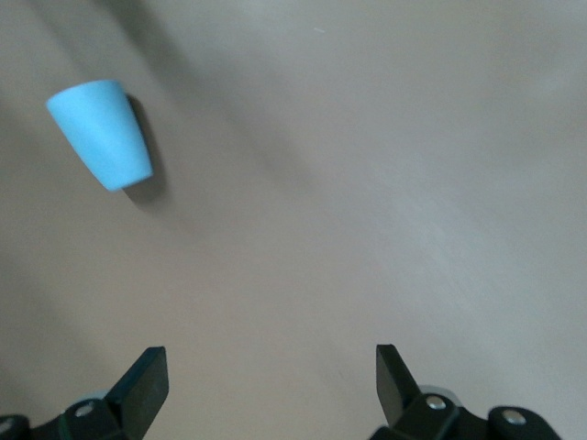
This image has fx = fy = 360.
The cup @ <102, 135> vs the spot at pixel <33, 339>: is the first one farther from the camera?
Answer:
No
